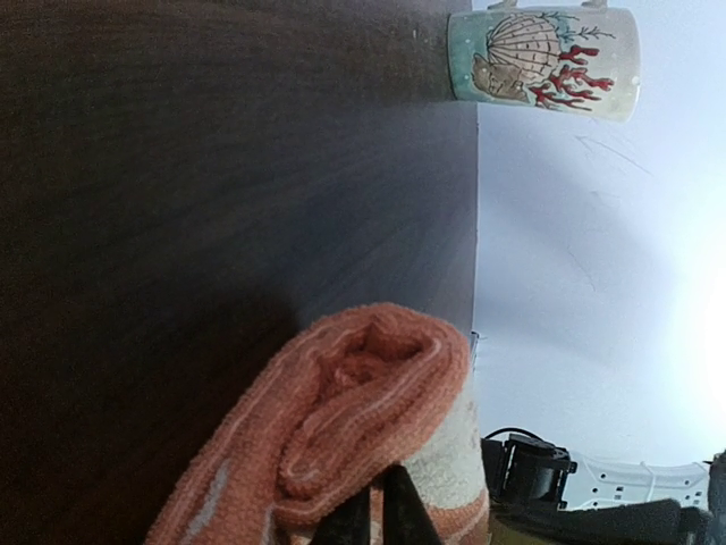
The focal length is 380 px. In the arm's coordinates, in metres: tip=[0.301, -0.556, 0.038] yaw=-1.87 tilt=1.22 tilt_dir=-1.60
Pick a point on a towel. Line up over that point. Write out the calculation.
Towel: pixel (366, 392)
Going straight down, the gripper lands at: (376, 481)
Gap right in the picture ≈ -0.004 m
Gap up in the picture ≈ 0.029 m
Picture right, in the arm's axes = (cos(yaw), sin(yaw)) = (cos(-1.87), sin(-1.87)) = (-0.295, -0.956)
Picture up, in the arm's axes = (-sin(yaw), cos(yaw)) = (0.956, -0.295)
Move = gap right * picture right + gap up * picture up = -0.004 * (-0.295, -0.956) + 0.029 * (0.956, -0.295) = (0.029, -0.005) m
New position = tip + move = (0.301, -0.556) + (0.029, -0.005) = (0.330, -0.561) m
Length of the move = sqrt(0.029^2 + (-0.005)^2) = 0.029 m
Already lined up (within 0.02 m)? 0.029 >= 0.02, so no
